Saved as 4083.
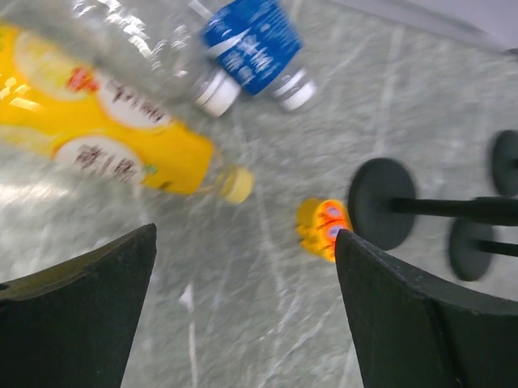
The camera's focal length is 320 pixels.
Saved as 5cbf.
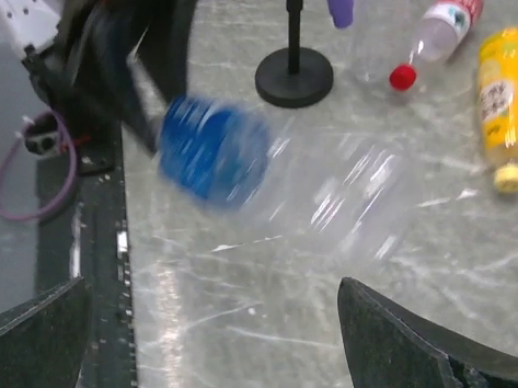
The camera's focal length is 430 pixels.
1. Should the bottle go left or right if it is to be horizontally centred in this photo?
left
